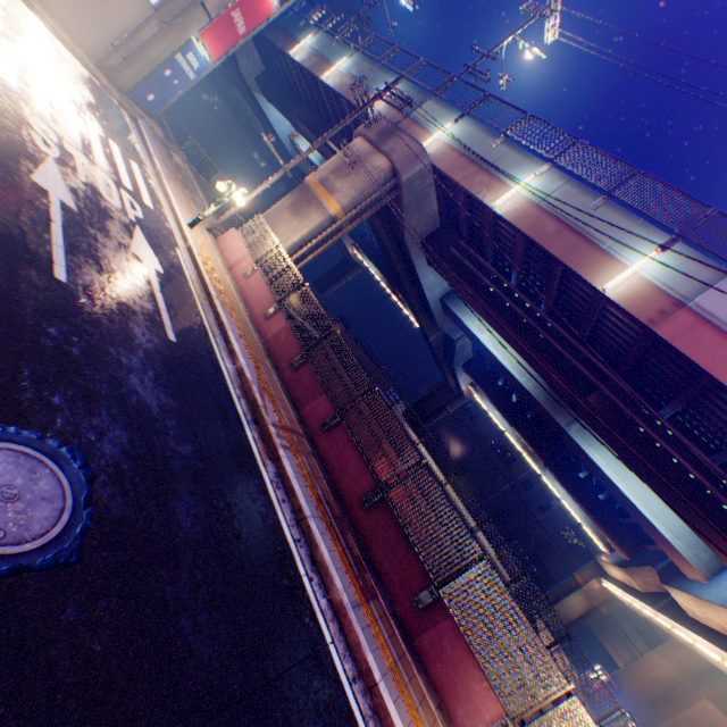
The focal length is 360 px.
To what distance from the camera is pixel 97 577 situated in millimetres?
3291

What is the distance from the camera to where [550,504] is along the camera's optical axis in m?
45.4

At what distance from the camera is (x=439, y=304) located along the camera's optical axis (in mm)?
23688

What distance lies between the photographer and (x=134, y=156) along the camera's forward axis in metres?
13.6

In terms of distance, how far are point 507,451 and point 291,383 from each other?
44.8 metres

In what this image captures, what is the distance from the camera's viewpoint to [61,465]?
3.67 metres

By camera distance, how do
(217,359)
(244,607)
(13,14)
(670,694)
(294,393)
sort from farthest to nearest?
1. (670,694)
2. (13,14)
3. (294,393)
4. (217,359)
5. (244,607)

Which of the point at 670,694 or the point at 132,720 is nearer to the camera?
the point at 132,720

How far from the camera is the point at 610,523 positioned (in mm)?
24625

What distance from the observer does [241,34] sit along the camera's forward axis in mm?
20125

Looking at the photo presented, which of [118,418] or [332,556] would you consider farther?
[332,556]

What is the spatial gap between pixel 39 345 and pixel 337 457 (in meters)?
6.63

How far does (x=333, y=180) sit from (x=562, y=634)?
21406 millimetres

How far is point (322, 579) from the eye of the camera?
21.1 feet

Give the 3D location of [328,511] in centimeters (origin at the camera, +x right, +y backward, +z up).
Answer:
(-76, -801, -327)

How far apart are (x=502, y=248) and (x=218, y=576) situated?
585 inches

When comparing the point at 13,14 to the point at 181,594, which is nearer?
the point at 181,594

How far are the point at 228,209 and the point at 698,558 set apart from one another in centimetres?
3015

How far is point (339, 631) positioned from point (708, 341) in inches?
439

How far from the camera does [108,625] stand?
3.13m

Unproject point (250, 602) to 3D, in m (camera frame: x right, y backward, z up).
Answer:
(-1.46, -4.68, -3.08)

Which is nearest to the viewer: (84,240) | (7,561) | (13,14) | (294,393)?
(7,561)

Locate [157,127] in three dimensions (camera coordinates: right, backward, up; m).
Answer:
(-11.94, -21.05, 13.65)
